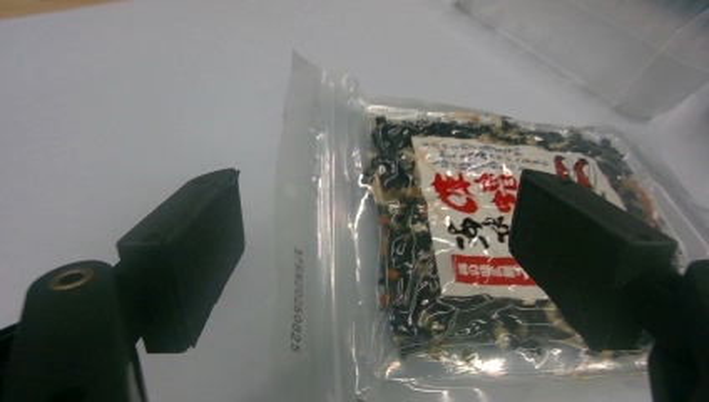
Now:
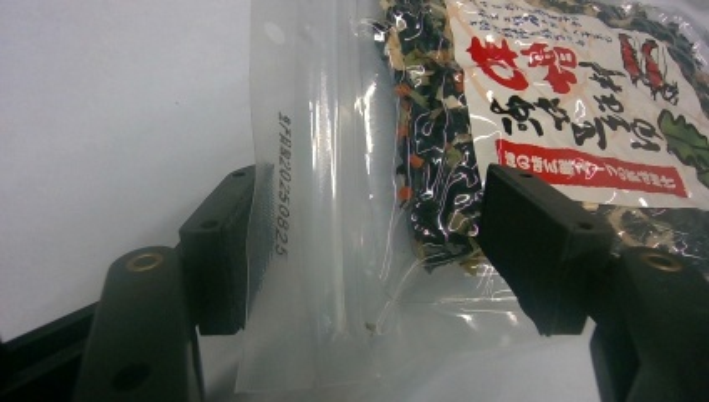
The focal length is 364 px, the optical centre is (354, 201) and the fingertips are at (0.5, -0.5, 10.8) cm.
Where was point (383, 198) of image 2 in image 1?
[369, 304]
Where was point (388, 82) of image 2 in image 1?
[373, 214]
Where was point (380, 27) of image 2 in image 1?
[366, 174]
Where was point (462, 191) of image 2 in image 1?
[427, 296]
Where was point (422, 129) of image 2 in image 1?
[397, 250]
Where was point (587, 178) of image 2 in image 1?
[525, 278]
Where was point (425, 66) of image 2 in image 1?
[399, 200]
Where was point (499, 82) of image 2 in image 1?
[454, 208]
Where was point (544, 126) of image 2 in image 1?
[489, 240]
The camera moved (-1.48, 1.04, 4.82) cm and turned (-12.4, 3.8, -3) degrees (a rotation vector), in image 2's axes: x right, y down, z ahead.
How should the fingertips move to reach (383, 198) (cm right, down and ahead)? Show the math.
Same point in image 1: (369, 304)
Lens distortion: small
With the camera's turn undone = (369, 304) rotated by (12.4, -3.8, 3) degrees = (341, 223)
Shift in x = 341 - 383 = -42 px
Pixels from centre = 341 - 354 = -13 px
Depth = (focal length · move right - pixels from centre · move ahead) / shift = (364 · (-1.48) - (-13) · 4.82) / (-42) = (-538.72 - (-62.66)) / (-42) = -476.06 / (-42) = 11.3 cm
Right of the camera = (x - centre x) · depth / focal length = (383 - 354) · 11.3 / 364 = 0.9 cm
Down from the camera = (y - centre y) · depth / focal length = (198 - 201) · 11.3 / 364 = -0.1 cm
Offset = (right, down, depth) - fingertips = (0.9, -0.1, 11.3) - (0.5, -0.5, 10.8) = (0.4, 0.4, 0.5) cm
Between the fingers? yes
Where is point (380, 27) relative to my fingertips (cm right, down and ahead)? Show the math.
Same point in image 1: (366, 174)
Lens distortion: small
With the camera's turn undone = (366, 174) rotated by (12.4, -3.8, 3) degrees = (345, 92)
Shift in y = 92 - 27 = 65 px
Pixels from centre = 92 - 201 = -109 px
Depth = (focal length · move down - pixels from centre · move ahead) / shift = (364 · 1.04 - (-109) · 4.82) / 65 = (378.56 - (-525.38)) / 65 = 903.94 / 65 = 13.9 cm
Right of the camera = (x - centre x) · depth / focal length = (380 - 354) · 13.9 / 364 = 1.0 cm
Down from the camera = (y - centre y) · depth / focal length = (27 - 201) · 13.9 / 364 = -6.6 cm
Offset = (right, down, depth) - fingertips = (1.0, -6.6, 13.9) - (0.5, -0.5, 10.8) = (0.5, -6.1, 3.1) cm
Between the fingers? no
